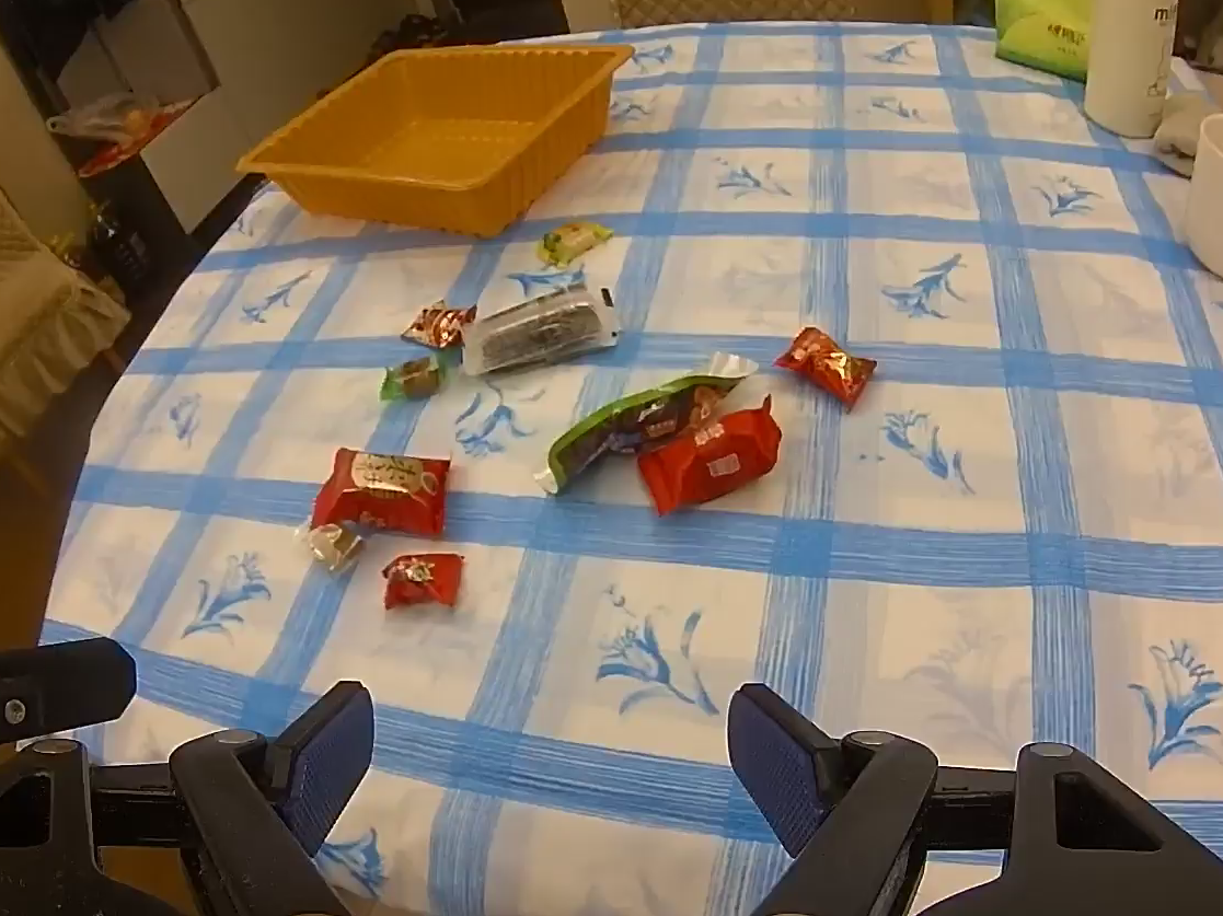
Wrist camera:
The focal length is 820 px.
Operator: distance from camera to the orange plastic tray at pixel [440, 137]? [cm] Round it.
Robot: Approximately 67 cm.
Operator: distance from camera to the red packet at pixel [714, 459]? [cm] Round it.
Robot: Approximately 35 cm.
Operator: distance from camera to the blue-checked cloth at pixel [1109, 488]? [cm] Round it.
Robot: Approximately 31 cm.
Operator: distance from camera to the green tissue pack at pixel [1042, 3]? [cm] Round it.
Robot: Approximately 50 cm.
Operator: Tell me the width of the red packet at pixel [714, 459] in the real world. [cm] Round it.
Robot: 3 cm or so.
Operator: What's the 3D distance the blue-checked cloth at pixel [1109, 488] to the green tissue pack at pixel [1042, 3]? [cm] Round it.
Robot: approx 48 cm
